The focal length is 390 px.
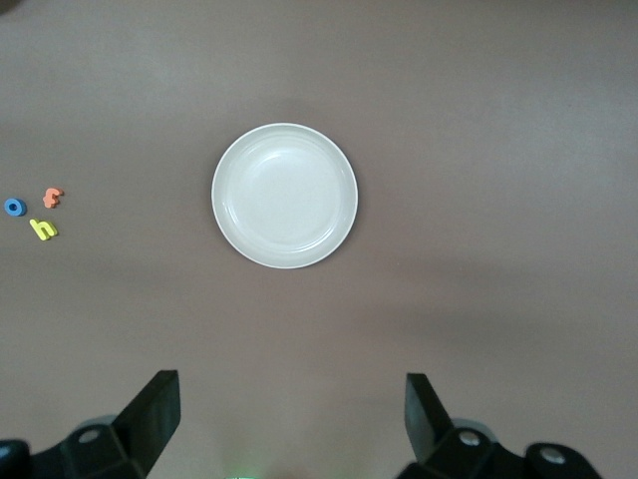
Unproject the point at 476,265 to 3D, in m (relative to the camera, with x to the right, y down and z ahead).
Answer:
(0.229, 0.037, 0.571)

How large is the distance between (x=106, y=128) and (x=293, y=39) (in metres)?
0.29

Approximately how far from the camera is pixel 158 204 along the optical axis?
556 millimetres

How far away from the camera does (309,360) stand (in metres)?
0.61

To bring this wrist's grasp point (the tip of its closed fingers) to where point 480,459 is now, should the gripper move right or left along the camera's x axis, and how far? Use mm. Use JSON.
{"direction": "right", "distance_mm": 51}

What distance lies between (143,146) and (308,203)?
9.65 inches

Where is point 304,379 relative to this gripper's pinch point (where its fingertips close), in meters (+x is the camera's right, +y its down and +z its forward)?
(-0.016, 0.162, 0.452)

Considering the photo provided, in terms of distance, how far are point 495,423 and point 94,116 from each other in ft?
2.53

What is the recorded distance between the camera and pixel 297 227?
1.821ft

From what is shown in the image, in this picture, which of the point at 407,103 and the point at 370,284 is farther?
the point at 370,284

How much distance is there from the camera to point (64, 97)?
52.4 cm

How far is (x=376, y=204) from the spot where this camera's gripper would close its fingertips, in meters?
0.41

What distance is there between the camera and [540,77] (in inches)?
20.16

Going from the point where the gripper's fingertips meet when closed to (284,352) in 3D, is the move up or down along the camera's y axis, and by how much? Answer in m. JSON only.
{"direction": "down", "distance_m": 0.116}

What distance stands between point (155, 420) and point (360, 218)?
0.46 metres

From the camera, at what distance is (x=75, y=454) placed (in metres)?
0.10

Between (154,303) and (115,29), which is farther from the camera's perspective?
(154,303)

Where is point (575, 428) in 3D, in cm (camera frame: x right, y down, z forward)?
(41.9, 30.9, 62.9)

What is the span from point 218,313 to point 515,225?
0.46 meters

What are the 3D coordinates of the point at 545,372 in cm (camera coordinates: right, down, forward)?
(35.7, 20.9, 60.8)

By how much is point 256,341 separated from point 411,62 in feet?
1.51

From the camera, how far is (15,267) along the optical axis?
579 millimetres

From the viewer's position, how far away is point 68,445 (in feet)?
0.33

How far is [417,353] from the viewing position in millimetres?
603

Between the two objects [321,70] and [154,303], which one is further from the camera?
[154,303]
